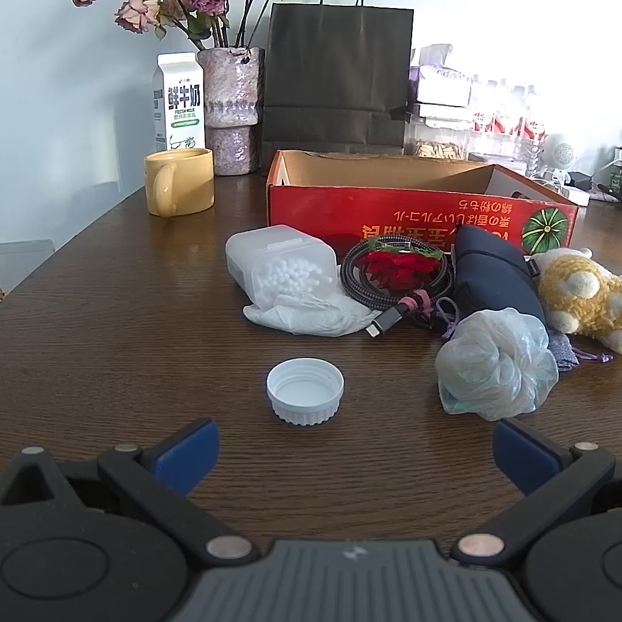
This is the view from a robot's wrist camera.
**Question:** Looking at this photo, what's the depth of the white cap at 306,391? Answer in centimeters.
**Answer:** roughly 22.7 centimeters

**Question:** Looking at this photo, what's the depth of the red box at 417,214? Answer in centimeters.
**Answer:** roughly 40.3 centimeters

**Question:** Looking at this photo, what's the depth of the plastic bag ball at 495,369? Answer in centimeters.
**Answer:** roughly 21.1 centimeters

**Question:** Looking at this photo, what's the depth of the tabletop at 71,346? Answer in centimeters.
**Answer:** roughly 26.3 centimeters

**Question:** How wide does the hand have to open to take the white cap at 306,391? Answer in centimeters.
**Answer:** roughly 4.1 centimeters

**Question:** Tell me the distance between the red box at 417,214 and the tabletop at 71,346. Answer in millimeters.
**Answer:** roughly 323 millimeters

